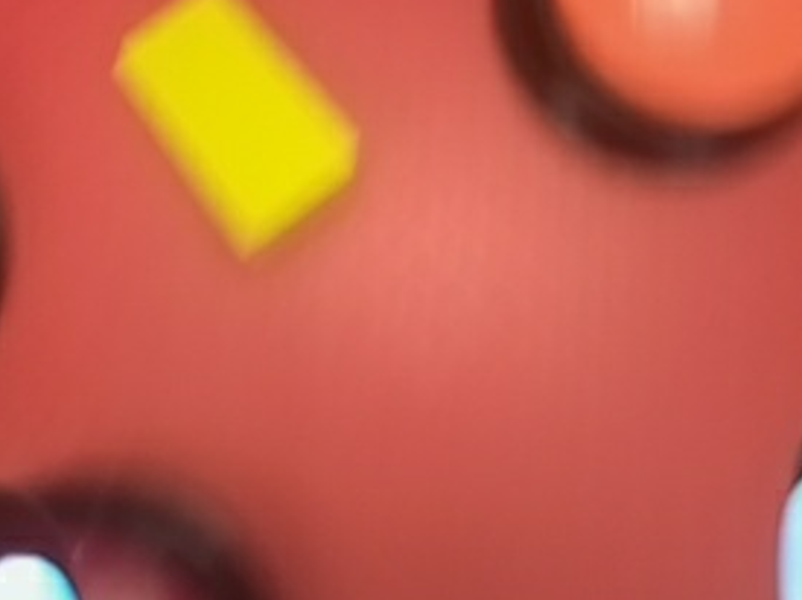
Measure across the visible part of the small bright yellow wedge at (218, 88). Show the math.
Actual span ≈ 6.1 cm
Edge pixels: (161, 12), (314, 215)
Span in the image = √((314 - 161)² + (215 - 12)²) = 254 px
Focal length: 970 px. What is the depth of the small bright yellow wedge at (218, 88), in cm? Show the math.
Depth = focal length · actual span / span in the image = 970 · 6.1 / 254 = 23.3 cm
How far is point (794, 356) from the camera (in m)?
0.237
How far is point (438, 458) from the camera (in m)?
0.226
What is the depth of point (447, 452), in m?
0.227
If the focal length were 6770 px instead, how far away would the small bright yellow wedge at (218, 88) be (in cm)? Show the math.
Depth = focal length · actual span / span in the image = 6770 · 6.1 / 254 = 162.6 cm
